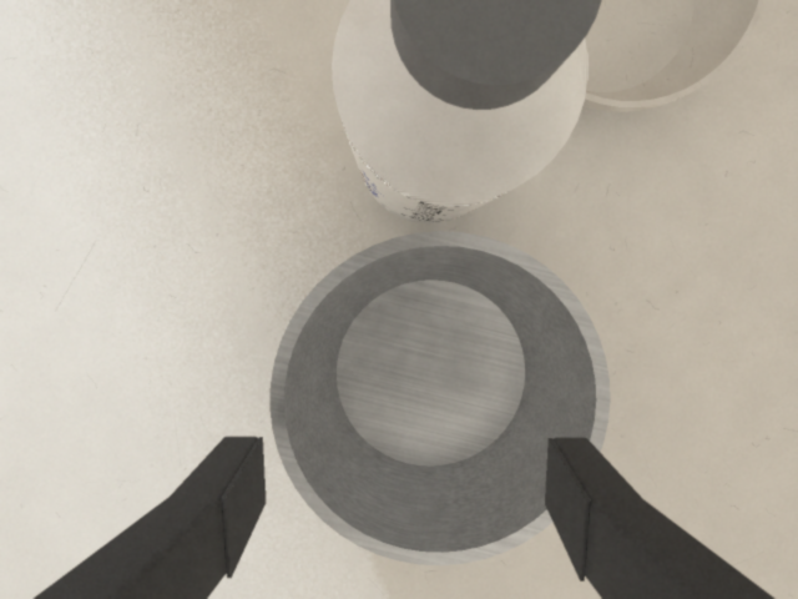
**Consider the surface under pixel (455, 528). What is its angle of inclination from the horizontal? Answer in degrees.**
76 degrees

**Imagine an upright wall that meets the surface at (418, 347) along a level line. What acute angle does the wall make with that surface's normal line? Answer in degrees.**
0 degrees

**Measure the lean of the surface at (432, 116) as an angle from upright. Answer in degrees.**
29 degrees

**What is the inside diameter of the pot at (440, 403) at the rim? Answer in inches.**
3.8 inches

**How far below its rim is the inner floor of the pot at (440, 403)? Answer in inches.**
1.5 inches

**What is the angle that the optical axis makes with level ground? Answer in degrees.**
85 degrees

